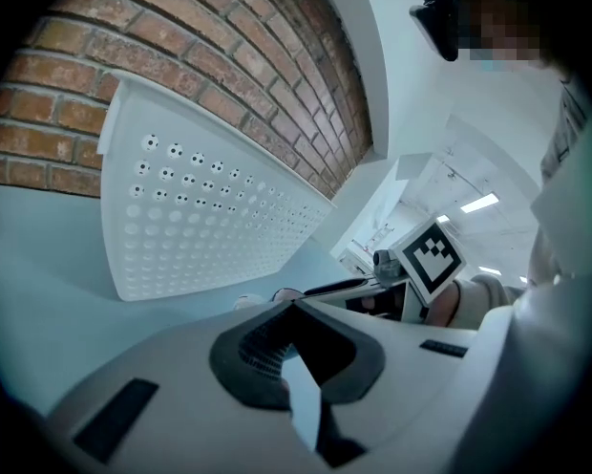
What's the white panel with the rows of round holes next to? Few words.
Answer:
A brick wall
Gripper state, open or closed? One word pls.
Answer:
Open
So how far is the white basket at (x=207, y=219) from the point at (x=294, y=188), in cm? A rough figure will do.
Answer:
10 cm
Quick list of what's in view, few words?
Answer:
Brick wall, white perforated panel, black-and-white marker, gripper, ceiling lights
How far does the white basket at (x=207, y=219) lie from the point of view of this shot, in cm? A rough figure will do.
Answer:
12 cm
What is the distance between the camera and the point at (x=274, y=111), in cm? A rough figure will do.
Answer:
29 cm
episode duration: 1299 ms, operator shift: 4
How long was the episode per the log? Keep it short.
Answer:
1299 ms
